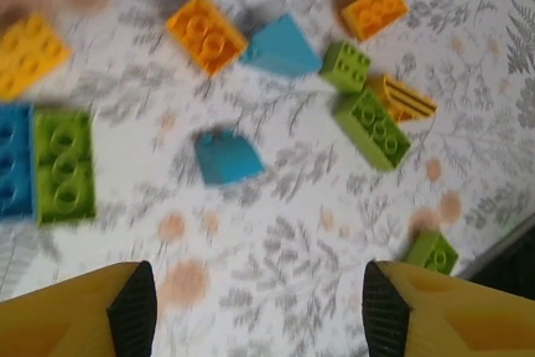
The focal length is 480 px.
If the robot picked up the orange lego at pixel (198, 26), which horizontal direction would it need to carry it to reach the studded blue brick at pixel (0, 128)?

left

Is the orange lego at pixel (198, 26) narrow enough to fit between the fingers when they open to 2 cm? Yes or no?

no

